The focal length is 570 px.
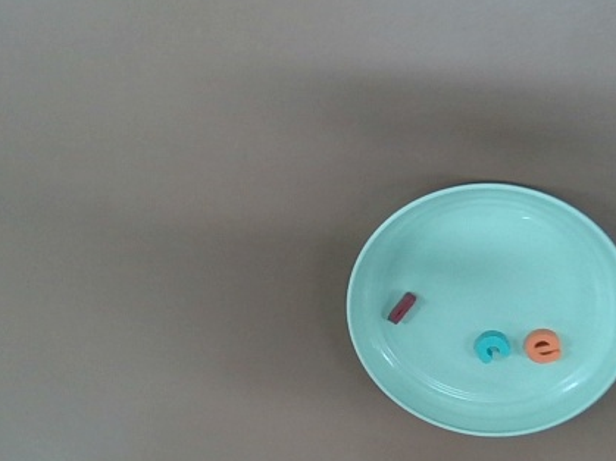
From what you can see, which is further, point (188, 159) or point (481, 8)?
point (188, 159)

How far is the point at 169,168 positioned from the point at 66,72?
9.8cm

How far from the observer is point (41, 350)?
547mm

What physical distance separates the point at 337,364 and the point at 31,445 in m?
0.35

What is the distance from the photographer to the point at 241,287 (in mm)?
460

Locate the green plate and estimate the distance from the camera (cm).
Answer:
[588,242], 35.4 cm

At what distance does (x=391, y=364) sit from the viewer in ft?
1.40

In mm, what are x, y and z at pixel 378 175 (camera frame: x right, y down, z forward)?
(50, -38, 396)

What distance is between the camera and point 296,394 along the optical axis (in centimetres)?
48.0

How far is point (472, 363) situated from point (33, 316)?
390mm

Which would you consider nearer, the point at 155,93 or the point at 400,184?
the point at 400,184

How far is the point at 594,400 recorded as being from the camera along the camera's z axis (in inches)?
14.62

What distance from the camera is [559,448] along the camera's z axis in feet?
1.39

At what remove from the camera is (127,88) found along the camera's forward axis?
0.43 meters

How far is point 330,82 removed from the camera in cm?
38.5

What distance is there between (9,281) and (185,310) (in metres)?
0.17

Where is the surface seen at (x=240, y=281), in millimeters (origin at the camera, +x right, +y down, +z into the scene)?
(-52, 41, 459)
